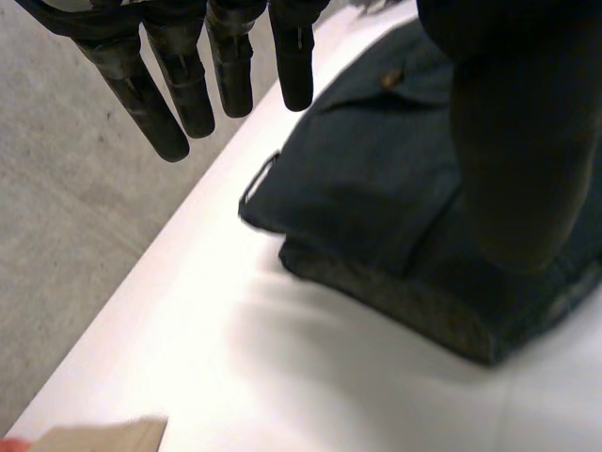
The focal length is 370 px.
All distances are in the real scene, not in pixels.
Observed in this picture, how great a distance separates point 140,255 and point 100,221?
78 mm

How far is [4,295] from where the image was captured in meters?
0.466

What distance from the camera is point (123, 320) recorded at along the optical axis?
1.475 ft

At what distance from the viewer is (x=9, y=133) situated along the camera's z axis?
1.548 feet

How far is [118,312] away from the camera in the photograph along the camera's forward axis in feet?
1.593

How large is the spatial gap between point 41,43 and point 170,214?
0.288 m

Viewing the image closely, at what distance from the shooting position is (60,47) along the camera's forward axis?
0.509 m

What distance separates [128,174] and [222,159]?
0.153 meters

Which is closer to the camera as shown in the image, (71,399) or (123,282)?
(71,399)

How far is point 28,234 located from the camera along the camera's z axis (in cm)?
48.5

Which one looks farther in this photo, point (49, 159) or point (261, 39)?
point (261, 39)

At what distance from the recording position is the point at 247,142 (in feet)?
2.012

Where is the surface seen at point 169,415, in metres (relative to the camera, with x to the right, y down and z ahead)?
(-0.098, 0.139, 0.272)

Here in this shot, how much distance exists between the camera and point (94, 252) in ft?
1.762

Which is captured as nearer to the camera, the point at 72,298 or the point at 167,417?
the point at 167,417

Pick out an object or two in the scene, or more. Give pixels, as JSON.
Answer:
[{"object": "cloth", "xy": [394, 198]}]

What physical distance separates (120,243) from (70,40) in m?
0.297

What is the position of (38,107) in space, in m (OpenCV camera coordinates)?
(-0.355, -0.163, 0.492)
